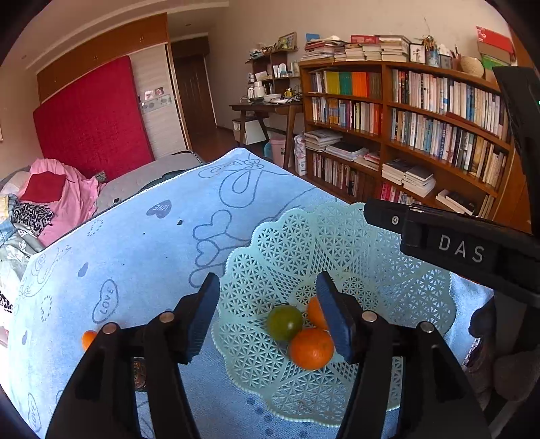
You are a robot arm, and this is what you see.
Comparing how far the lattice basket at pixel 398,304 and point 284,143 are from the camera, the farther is point 284,143.
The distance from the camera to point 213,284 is 105 mm.
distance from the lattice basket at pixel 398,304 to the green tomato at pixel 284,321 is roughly 117 mm
